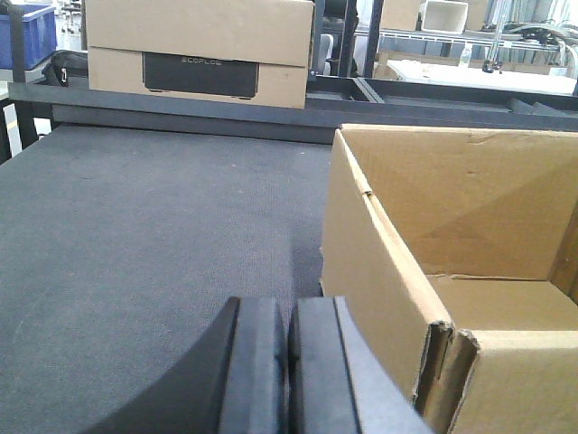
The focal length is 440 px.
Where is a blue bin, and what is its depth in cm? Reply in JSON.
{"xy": [37, 45], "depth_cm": 153.5}
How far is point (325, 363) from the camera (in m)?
0.078
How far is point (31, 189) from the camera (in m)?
0.728
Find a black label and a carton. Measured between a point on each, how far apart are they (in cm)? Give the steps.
Black label: pixel (165, 71), depth ≈ 97.3 cm
Carton: pixel (215, 50), depth ≈ 95.8 cm
Difference in the image plane ≈ 11.8 cm
Depth difference = 97.3 − 95.8 = 1.5 cm
Straight-line distance = √(difference in the image plane² + depth difference²) = √(11.8² + 1.5²) = 11.9 cm
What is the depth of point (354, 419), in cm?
6.6
